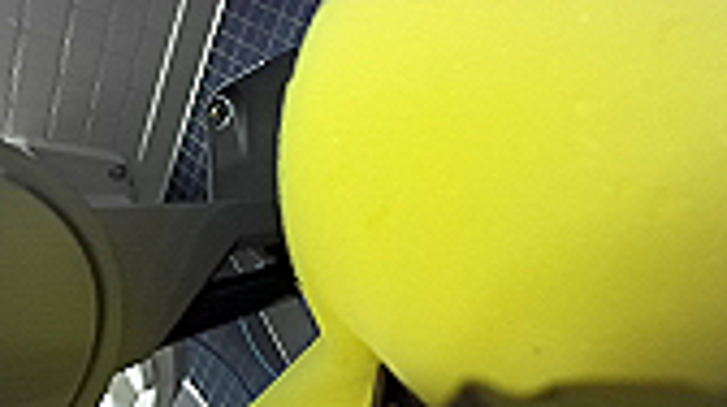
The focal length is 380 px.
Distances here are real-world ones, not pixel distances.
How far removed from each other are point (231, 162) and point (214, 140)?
58 millimetres

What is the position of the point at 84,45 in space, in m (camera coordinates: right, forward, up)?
(-0.683, 0.952, 0.410)

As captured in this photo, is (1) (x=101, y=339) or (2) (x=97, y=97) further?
(2) (x=97, y=97)

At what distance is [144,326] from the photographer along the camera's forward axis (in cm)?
18.1

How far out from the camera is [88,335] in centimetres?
13.2

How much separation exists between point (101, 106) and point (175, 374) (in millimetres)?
788

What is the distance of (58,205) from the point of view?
13.0 centimetres

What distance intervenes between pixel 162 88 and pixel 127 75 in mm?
91

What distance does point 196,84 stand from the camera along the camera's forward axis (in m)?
1.093

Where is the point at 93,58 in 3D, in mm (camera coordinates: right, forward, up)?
(-679, 979, 388)

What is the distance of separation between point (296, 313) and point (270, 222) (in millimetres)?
350

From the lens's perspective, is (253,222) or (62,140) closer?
(253,222)

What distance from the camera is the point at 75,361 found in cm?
12.9

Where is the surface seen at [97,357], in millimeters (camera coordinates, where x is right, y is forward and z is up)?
(-92, 135, -54)

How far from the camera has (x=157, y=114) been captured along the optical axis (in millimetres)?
1121

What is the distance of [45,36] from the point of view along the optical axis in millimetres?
888

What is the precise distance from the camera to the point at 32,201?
122 millimetres

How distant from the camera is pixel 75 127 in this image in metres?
1.006

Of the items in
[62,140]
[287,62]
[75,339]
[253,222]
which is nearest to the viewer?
[75,339]

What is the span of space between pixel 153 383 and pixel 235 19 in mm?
868

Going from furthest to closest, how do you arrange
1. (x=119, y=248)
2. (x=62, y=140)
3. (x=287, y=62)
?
1. (x=62, y=140)
2. (x=287, y=62)
3. (x=119, y=248)

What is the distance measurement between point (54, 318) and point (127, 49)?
1144mm
